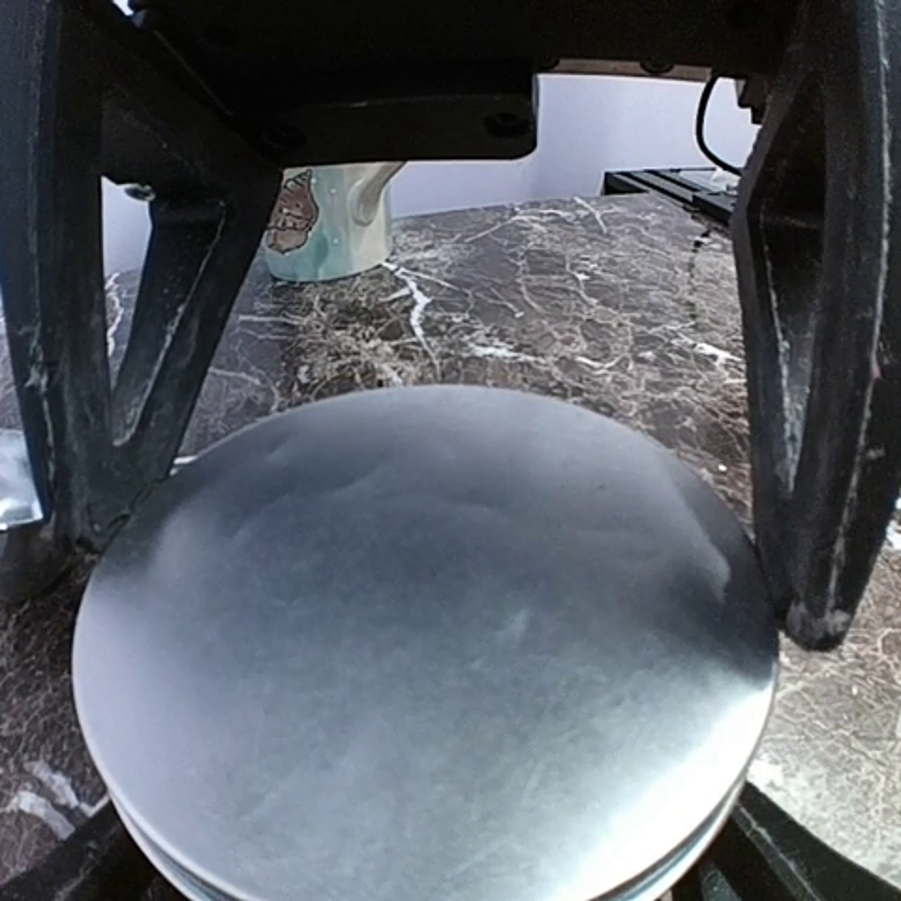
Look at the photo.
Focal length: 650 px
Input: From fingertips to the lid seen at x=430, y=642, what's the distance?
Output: 45 mm.
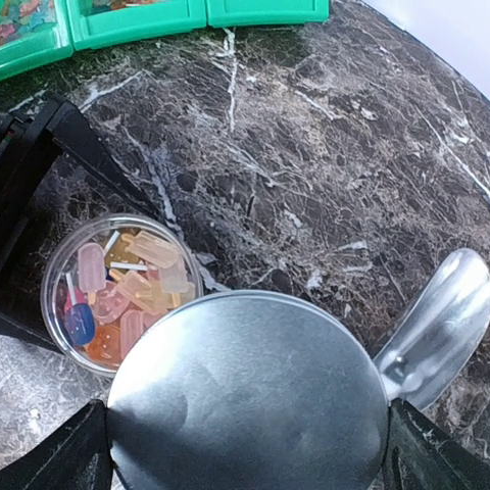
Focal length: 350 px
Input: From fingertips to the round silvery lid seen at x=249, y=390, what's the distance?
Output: 15 mm.
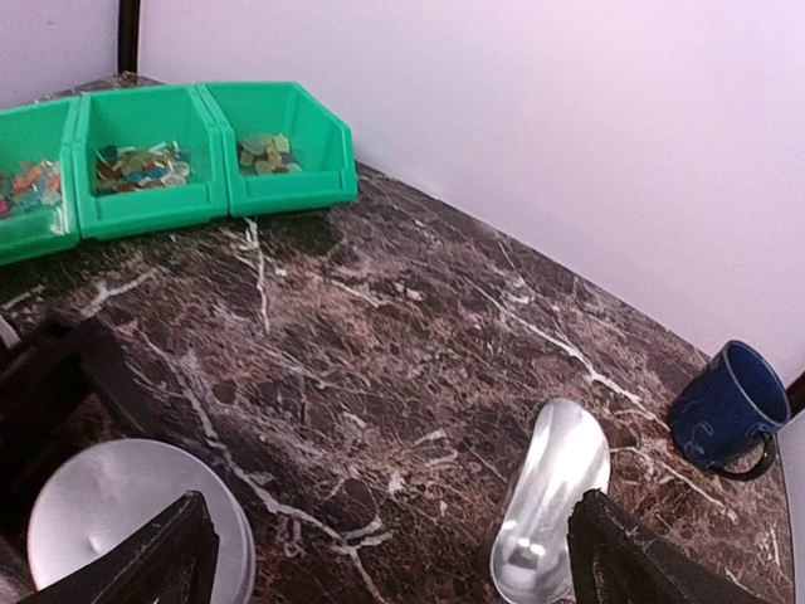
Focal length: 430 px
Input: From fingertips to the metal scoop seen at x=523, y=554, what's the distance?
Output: 131 mm.
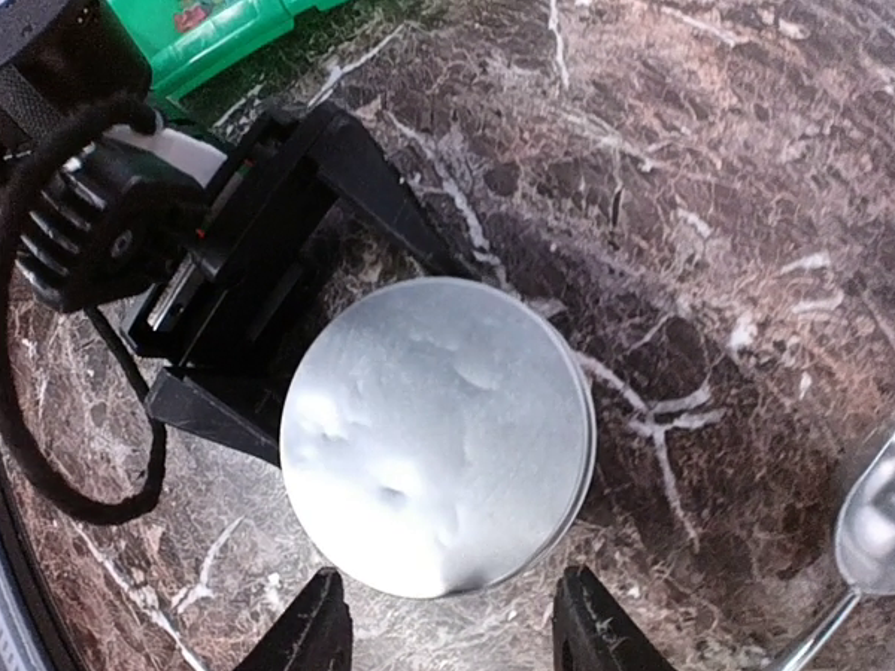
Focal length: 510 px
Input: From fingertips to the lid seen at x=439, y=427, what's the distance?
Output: 40 mm.
